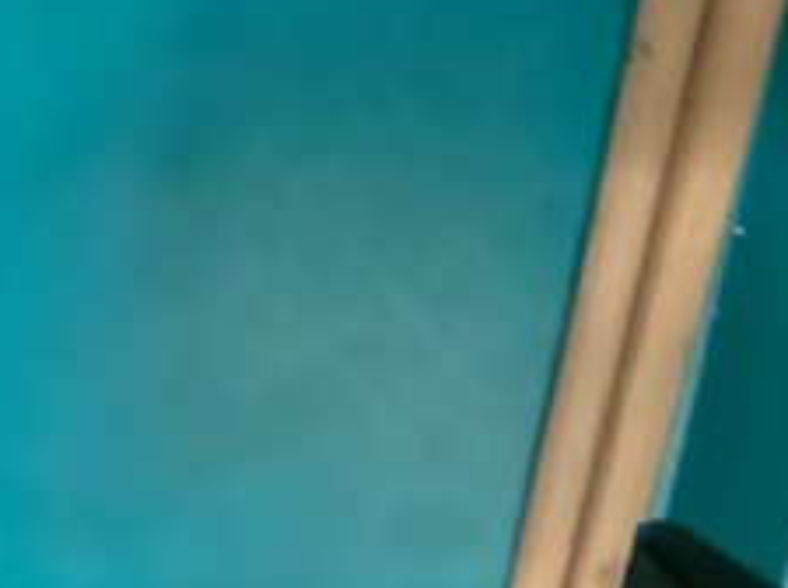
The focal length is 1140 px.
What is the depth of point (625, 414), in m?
0.140
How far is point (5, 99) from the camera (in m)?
0.151
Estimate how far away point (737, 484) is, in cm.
14.1
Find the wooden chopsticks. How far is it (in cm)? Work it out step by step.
Pixel: (705, 138)
Edges: (608, 151), (742, 180)
Size in the image = √((742 − 608)² + (180 − 151)²) = 137 px
Actual size ≈ 1.5 cm
Distance from the camera = focal length × actual size ÷ size in the image = 1140 × 1.5 ÷ 137 = 12.5 cm
